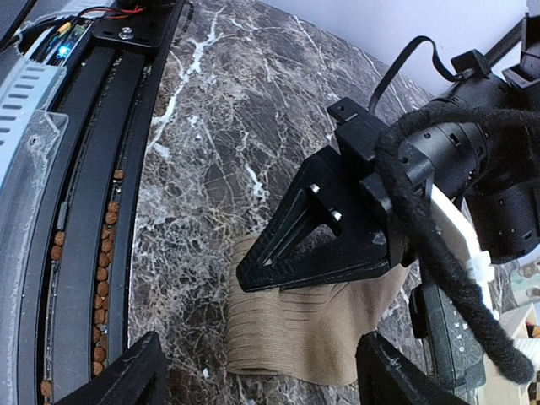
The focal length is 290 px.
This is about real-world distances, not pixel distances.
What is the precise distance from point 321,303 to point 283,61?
28.3cm

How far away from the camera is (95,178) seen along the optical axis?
0.521 feet

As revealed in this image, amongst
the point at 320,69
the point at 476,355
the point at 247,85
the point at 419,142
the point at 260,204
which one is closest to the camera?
the point at 476,355

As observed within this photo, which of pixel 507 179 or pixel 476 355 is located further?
pixel 507 179

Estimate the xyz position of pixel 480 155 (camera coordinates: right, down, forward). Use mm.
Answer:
(122, -26, 129)

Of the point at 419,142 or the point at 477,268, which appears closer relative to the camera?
the point at 477,268

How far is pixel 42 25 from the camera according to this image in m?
0.185

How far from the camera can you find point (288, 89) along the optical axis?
0.300 m

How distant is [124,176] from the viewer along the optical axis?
0.170m

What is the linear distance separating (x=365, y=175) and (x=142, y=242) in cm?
12.5

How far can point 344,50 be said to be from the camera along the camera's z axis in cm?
45.7

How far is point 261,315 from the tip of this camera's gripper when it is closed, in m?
0.059

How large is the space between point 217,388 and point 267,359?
0.033 meters

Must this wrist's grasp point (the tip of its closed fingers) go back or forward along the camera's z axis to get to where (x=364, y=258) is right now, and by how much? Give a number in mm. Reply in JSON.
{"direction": "forward", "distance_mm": 34}

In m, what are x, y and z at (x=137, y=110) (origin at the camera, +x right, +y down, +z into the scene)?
(-0.095, -0.070, 0.197)

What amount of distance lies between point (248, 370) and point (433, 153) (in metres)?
0.153

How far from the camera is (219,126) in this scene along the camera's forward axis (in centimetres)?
22.6

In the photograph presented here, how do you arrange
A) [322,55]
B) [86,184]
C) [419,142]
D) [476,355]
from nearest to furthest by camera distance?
[476,355], [419,142], [86,184], [322,55]

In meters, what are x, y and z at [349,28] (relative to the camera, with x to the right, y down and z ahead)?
(0.180, -0.358, 0.501)

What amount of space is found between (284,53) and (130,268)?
319 mm

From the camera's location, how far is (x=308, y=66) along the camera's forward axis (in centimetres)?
35.1

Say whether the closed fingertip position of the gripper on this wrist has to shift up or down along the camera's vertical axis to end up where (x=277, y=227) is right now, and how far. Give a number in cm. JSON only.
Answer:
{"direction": "up", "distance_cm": 3.9}

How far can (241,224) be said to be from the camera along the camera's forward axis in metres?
0.192

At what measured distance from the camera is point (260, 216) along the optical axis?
0.664ft

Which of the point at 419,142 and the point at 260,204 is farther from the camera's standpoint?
the point at 260,204

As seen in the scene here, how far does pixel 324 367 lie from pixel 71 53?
318mm

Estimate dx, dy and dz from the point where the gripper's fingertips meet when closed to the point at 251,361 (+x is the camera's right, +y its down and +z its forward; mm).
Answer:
(-6, 34, 48)
